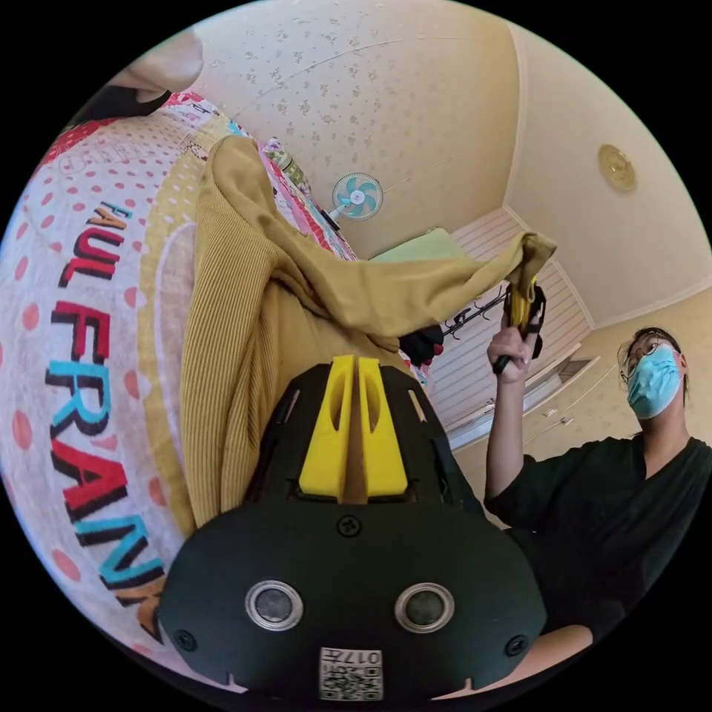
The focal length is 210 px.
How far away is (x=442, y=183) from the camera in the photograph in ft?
5.51

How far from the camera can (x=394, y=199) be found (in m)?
1.75

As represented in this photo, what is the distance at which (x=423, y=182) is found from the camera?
1614 millimetres

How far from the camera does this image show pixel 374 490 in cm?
6.1

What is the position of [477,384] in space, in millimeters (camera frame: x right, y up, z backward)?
(1529, -266, -2475)

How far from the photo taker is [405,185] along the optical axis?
5.266 feet

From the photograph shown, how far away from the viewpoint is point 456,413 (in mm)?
2553

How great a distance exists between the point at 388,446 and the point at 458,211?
326.3 cm

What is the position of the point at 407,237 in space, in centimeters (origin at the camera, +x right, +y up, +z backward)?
(62.1, 164.2, -240.1)

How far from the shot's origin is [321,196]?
4.510ft

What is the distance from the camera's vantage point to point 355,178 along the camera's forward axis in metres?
1.21

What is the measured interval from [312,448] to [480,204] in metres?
3.54

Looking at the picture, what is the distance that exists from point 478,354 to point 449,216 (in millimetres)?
1907

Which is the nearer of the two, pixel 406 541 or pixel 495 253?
pixel 406 541

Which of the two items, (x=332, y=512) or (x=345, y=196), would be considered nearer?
(x=332, y=512)

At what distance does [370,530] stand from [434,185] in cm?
268.7

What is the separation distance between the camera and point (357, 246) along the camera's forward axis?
220.1 cm

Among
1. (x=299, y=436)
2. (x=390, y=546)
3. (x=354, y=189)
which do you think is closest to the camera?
(x=390, y=546)

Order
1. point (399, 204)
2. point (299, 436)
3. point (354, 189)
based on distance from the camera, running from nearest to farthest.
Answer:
1. point (299, 436)
2. point (354, 189)
3. point (399, 204)

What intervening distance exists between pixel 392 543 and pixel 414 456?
3.3cm

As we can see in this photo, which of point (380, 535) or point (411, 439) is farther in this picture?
point (411, 439)

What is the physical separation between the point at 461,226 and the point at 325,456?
3.60 metres

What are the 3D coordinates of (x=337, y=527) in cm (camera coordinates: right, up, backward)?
(-0.6, -4.3, -4.6)
